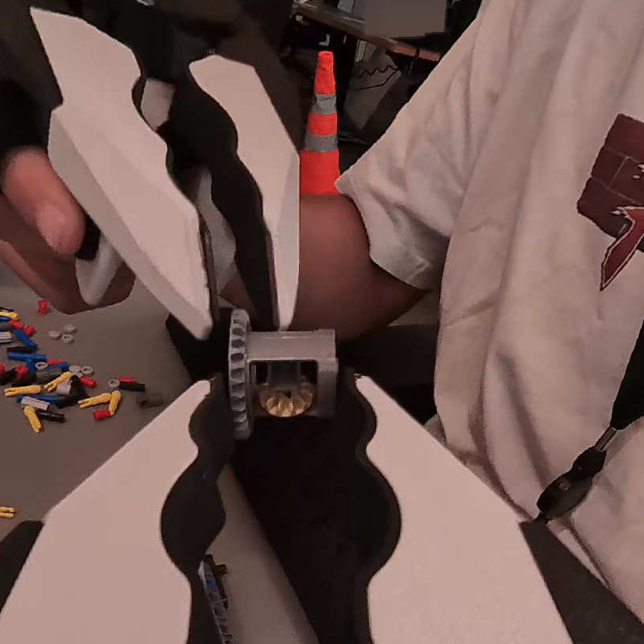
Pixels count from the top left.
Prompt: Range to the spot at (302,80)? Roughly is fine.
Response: 451cm

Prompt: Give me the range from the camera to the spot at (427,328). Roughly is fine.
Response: 62cm

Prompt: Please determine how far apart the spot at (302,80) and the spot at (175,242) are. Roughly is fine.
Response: 459cm

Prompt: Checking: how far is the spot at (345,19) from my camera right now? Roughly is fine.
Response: 397cm

